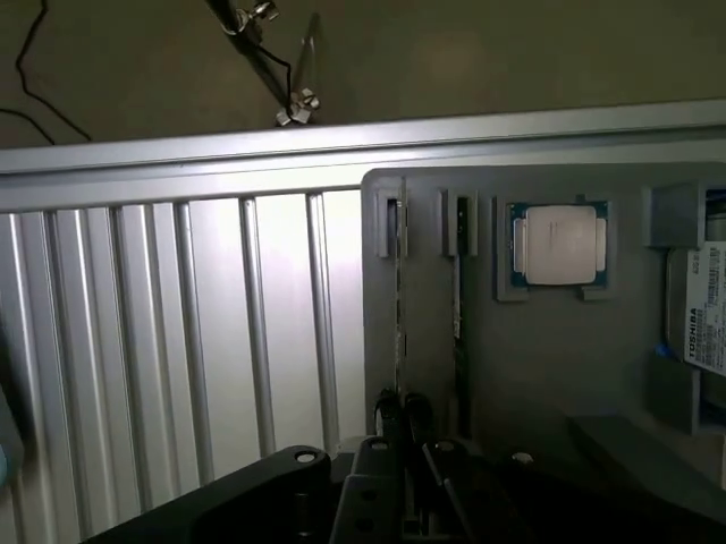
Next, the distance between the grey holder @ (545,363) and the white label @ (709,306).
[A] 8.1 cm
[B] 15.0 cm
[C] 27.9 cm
[A] 8.1 cm
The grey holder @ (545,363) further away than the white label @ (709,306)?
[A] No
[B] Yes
[B] Yes
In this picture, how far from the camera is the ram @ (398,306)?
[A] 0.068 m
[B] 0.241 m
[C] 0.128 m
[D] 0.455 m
[B] 0.241 m
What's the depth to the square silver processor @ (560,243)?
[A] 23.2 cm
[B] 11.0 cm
[A] 23.2 cm
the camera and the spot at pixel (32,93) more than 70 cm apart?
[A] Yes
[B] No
[A] Yes
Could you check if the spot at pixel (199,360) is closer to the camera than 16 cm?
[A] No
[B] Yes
[A] No
